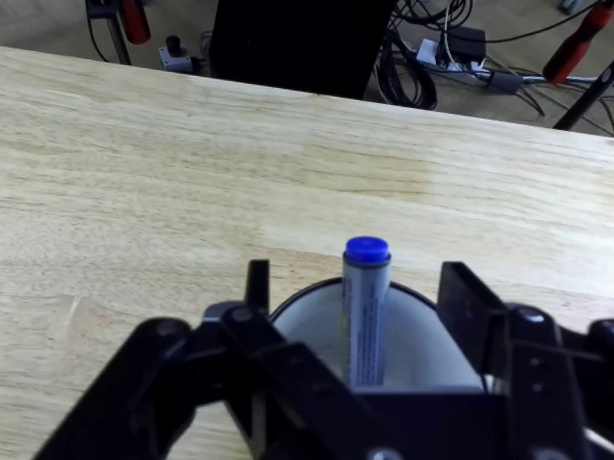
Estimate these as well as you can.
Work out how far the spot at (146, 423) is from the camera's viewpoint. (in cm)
It's roughly 8.7cm from the lens.
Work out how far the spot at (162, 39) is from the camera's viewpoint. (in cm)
It's roughly 131.4cm from the lens.
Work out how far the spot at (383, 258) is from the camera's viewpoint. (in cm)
It's roughly 17.6cm from the lens.
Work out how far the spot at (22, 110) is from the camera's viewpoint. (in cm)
It's roughly 32.3cm from the lens.
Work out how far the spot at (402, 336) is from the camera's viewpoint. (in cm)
It's roughly 19.6cm from the lens.
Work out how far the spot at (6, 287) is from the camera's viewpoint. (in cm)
It's roughly 26.3cm from the lens.
